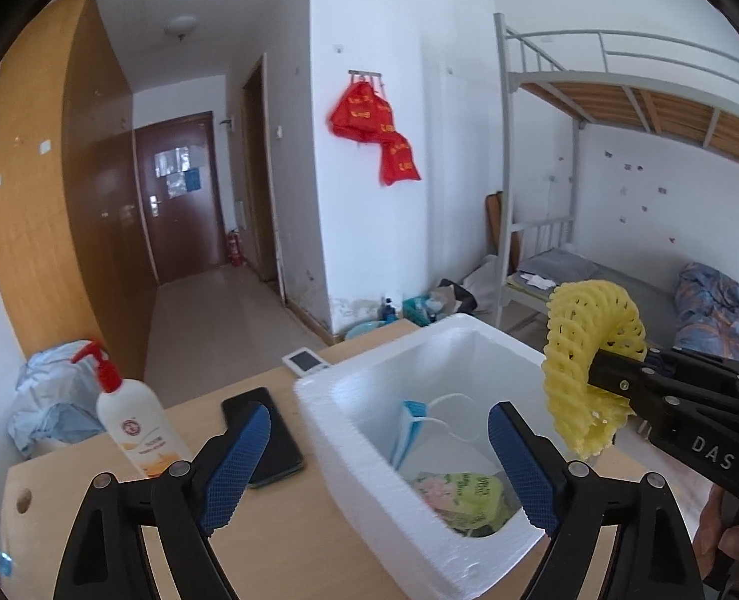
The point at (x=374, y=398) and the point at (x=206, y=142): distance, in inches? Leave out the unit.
158
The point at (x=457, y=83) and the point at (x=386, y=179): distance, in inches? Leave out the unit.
38
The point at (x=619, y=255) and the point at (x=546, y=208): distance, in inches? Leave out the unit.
26
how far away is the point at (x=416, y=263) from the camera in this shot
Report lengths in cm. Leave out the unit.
198
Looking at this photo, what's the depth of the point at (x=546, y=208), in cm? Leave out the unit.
196
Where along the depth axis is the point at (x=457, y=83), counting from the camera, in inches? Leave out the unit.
65
